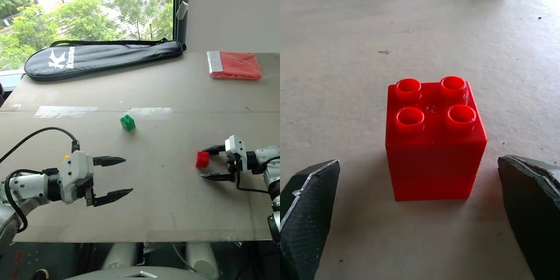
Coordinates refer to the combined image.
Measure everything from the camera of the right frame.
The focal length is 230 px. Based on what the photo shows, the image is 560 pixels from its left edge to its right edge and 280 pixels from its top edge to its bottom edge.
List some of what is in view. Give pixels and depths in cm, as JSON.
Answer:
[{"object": "red cube", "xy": [435, 139], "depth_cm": 7.6}]

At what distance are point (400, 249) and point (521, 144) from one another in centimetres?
7.6

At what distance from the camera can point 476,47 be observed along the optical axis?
0.179 meters

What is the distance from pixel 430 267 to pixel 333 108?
10.2 centimetres

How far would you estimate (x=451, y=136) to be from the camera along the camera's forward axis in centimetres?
7.8

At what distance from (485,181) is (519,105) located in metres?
0.056

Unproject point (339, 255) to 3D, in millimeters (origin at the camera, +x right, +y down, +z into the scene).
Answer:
(-30, 43, 83)

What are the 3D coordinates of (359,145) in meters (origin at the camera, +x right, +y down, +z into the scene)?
(-0.032, 0.003, 0.119)

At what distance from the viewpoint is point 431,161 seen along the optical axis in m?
0.081

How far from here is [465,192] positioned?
0.312ft

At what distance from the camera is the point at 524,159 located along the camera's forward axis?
3.55 inches

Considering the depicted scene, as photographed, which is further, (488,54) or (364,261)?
(488,54)

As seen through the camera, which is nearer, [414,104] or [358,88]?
[414,104]

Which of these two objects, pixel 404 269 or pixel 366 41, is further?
pixel 366 41

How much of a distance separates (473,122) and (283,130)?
10.7cm

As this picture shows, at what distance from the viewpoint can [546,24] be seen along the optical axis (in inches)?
7.90

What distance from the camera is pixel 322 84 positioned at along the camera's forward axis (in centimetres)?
15.2

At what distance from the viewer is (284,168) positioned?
4.29 inches
